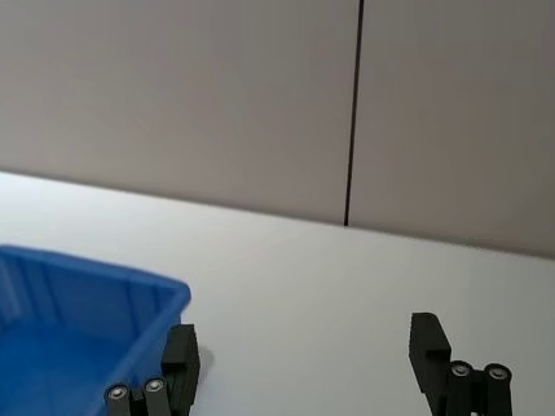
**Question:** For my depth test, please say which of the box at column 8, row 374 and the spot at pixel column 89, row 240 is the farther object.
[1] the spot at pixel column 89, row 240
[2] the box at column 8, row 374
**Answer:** [1]

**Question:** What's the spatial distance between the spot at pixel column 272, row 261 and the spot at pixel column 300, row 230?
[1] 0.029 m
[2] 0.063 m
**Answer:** [2]

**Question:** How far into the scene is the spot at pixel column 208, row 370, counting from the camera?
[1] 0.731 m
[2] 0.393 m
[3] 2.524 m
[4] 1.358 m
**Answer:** [2]

